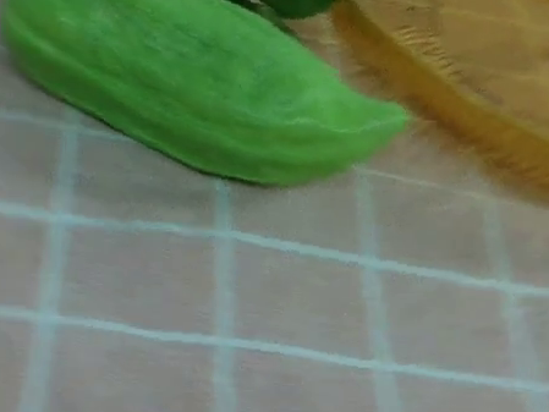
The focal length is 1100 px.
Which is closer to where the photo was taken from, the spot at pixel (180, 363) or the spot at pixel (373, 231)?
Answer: The spot at pixel (180, 363)
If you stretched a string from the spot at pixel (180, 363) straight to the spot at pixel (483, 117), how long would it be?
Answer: Approx. 14 centimeters
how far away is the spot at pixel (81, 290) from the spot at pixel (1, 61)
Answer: Approx. 10 centimeters
